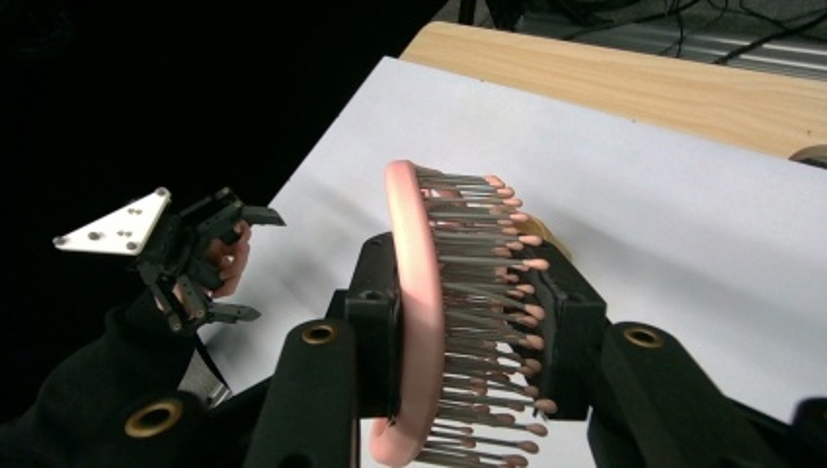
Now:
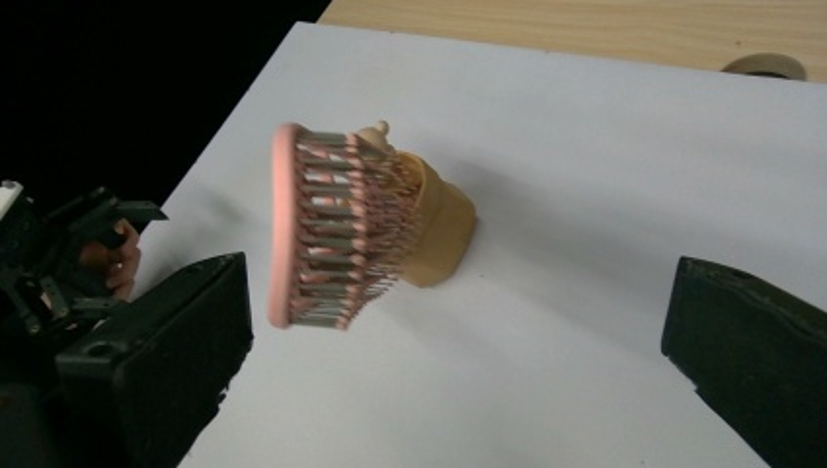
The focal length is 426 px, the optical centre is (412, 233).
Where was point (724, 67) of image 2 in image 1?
[794, 152]
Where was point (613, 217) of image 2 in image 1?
[694, 277]
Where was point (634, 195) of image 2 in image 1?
[714, 261]
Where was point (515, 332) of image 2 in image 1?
hidden
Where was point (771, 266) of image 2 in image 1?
out of view
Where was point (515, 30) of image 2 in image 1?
[600, 92]
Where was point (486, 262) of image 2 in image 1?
hidden
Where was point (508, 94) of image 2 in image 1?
[597, 155]
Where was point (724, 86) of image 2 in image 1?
[796, 176]
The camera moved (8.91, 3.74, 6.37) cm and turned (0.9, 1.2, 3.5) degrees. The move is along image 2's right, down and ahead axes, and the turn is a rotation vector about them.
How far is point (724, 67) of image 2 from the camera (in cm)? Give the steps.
Match in image 1: (794, 152)
Lens distortion: small
Without the rotation = (794, 152) rotated by (-0.9, -1.2, -3.5) degrees = (772, 138)
Disparity in y = 138 - 67 = 71 px
Pixels from centre = 138 - 233 = -95 px
Depth = (focal length × move down - pixels from centre × move ahead) / disparity = (426 × 3.74 - (-95) × 6.37) / 71 = (1593.24 - (-605.15)) / 71 = 2198.39 / 71 = 31.0 cm
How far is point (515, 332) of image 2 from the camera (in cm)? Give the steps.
Match in image 1: hidden, so can't triangulate
Depth ≈ 27.8 cm
